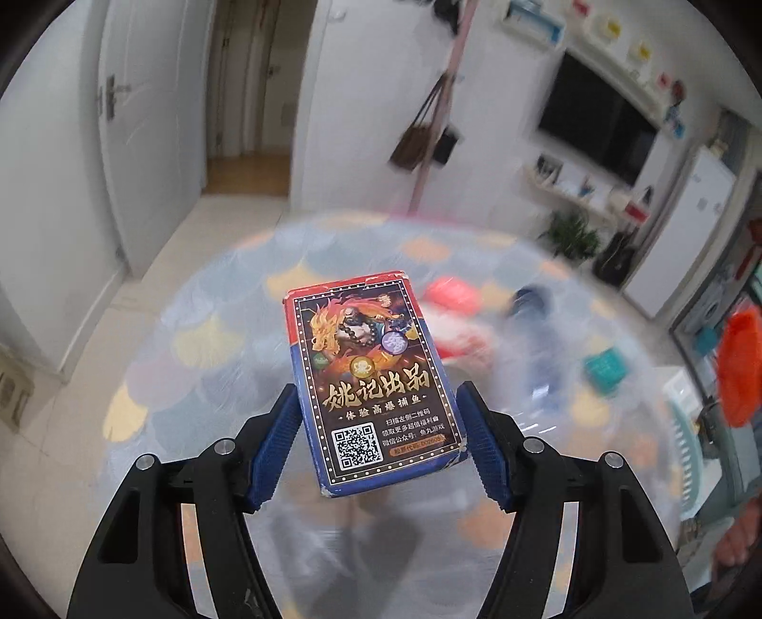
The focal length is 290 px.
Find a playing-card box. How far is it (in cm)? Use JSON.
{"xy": [382, 417], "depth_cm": 10.3}
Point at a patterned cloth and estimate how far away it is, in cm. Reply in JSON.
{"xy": [419, 546], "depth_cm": 13.1}
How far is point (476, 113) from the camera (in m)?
1.336
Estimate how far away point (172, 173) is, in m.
1.302
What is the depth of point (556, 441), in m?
0.191
